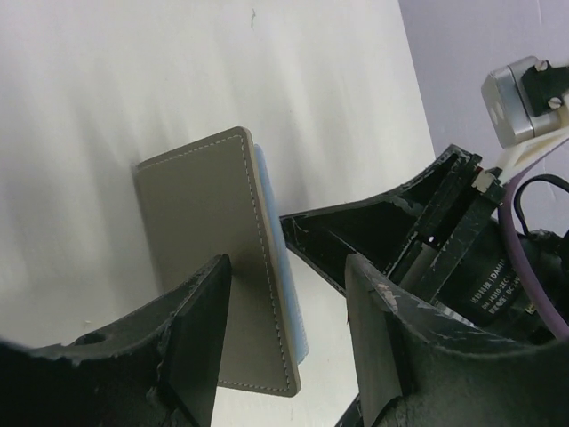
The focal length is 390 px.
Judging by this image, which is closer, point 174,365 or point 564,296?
point 174,365

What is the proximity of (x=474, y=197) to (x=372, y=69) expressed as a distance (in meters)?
0.303

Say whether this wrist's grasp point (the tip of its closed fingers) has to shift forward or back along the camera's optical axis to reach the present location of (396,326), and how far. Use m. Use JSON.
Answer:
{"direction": "back", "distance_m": 0.070}

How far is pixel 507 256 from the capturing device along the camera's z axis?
0.612 feet

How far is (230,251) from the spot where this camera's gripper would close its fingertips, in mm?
24

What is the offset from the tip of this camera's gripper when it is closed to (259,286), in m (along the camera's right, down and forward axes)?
(-0.011, 0.009, 0.001)

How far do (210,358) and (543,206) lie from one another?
0.641 metres

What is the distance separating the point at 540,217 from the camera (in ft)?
1.946

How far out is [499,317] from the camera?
0.189 metres

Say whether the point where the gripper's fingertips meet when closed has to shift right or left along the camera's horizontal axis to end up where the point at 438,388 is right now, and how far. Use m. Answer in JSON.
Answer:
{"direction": "right", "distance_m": 0.021}

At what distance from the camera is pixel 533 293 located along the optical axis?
6.67 inches

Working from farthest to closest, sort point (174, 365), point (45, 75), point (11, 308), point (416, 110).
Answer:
point (416, 110) > point (45, 75) > point (11, 308) > point (174, 365)

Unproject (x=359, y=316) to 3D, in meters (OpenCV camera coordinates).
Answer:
(0.023, 0.031, 0.116)

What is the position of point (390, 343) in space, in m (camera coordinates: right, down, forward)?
(0.022, 0.027, 0.080)

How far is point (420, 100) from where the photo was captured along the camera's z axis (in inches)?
22.07

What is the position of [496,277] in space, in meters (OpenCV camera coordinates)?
(0.105, 0.031, 0.186)

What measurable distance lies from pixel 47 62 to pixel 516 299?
0.241 m

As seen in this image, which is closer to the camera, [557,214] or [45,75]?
[45,75]

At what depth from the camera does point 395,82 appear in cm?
49.2

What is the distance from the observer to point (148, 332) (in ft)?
0.253

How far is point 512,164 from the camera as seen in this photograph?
0.187 metres

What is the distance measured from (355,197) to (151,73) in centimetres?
21.6

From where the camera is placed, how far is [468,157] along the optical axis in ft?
0.601

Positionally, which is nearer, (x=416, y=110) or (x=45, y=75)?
(x=45, y=75)

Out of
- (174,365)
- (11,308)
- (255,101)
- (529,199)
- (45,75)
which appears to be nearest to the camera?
(174,365)

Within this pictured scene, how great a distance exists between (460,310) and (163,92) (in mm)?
198

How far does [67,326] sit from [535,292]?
0.661ft
